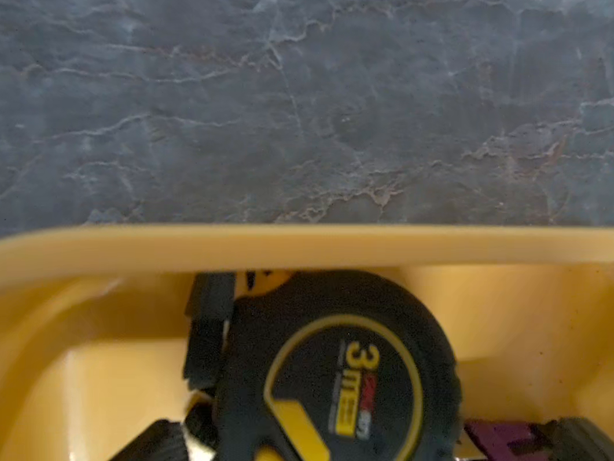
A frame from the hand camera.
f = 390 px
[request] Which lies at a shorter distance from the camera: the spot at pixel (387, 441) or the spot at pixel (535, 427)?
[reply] The spot at pixel (387, 441)
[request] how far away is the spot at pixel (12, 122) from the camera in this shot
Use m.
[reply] Approx. 0.112m
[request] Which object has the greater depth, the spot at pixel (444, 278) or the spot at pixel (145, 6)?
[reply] The spot at pixel (444, 278)
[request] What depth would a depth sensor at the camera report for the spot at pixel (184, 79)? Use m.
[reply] Approx. 0.115m
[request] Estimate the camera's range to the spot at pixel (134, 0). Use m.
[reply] Approx. 0.110m
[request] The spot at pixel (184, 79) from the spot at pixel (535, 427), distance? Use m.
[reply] Approx. 0.169m
